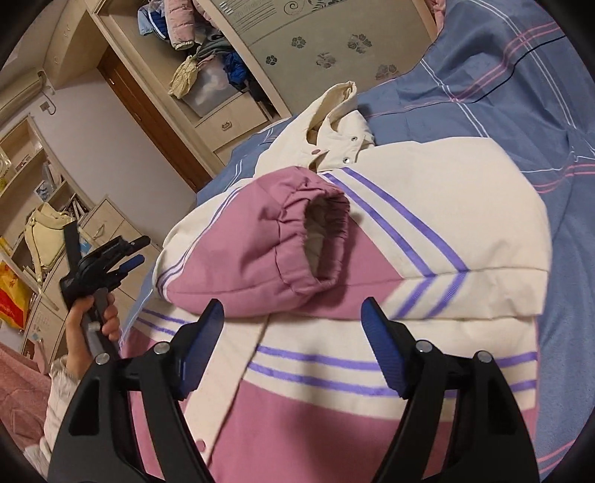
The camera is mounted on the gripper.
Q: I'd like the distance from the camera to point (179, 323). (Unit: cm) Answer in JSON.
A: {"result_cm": 27.3}
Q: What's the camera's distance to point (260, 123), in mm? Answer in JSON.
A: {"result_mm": 1073}
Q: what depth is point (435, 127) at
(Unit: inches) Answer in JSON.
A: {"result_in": 12.7}
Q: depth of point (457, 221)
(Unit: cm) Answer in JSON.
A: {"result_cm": 14.5}
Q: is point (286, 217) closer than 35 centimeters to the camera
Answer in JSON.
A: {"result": true}
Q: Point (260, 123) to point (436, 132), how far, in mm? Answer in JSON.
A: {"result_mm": 972}
